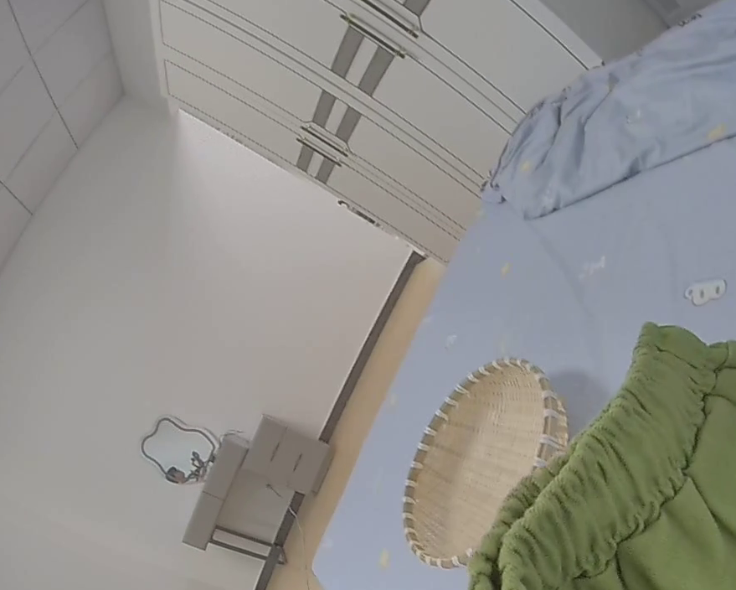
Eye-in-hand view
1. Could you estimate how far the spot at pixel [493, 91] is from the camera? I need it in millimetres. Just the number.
1308
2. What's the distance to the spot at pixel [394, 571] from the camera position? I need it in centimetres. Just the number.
69.8
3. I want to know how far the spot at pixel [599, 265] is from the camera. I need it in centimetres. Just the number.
64.6
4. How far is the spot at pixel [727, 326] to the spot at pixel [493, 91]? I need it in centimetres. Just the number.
117.0
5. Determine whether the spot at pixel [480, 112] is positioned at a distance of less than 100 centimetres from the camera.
nope
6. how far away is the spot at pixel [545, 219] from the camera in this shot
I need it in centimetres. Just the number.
96.6
